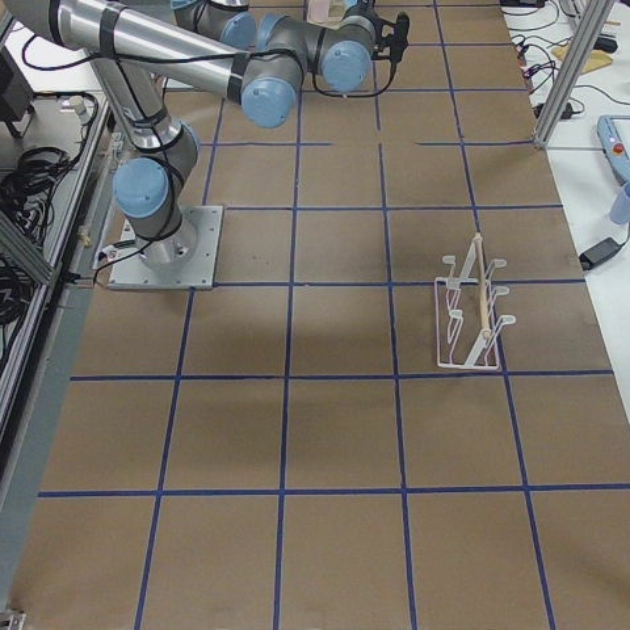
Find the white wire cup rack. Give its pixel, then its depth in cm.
(467, 326), 111.7 cm
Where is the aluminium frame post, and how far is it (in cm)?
(586, 40), 113.0 cm
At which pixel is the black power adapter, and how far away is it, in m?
(600, 252), 1.288 m
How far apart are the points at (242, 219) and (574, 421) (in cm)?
92.1
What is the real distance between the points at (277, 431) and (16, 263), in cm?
152.0
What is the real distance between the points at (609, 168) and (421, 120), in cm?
58.0
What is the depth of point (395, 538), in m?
0.901
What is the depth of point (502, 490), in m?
0.941
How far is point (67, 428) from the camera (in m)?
1.008
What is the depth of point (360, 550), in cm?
89.1
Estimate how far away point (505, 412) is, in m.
1.018
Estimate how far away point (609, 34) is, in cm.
177.8
